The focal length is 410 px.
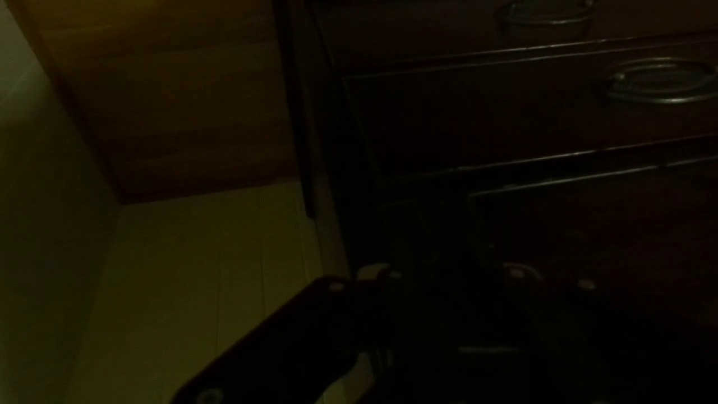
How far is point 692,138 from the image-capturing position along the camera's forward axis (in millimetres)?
246

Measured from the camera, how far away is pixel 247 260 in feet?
2.830

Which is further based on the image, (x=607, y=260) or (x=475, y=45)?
(x=475, y=45)

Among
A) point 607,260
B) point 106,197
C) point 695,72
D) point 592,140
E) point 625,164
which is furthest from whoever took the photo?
point 106,197

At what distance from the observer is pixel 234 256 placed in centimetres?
87.0

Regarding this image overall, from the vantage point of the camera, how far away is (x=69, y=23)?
2.333ft

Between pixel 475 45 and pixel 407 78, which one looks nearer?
pixel 407 78

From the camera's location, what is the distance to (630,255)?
6.91 inches

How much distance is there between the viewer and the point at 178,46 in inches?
30.46

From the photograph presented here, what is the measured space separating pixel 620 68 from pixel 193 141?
83.4 cm

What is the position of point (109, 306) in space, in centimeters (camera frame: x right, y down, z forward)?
(-47.5, 19.2, 77.6)

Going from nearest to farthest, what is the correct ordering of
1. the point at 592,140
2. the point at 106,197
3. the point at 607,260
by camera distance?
the point at 607,260 < the point at 592,140 < the point at 106,197

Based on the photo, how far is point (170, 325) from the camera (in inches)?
29.52

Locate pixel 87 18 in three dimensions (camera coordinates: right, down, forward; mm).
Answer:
(-474, -323, 713)

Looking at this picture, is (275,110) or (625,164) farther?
(275,110)

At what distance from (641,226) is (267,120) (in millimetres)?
829

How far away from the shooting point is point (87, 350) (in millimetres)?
710

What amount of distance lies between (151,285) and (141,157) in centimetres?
29.6

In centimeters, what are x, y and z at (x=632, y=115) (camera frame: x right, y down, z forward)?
(17.5, -5.8, 26.6)

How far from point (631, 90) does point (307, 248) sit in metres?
0.698

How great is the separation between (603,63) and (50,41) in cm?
85.9

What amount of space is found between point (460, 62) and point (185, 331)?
66.7 centimetres

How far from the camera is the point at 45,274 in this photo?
650mm
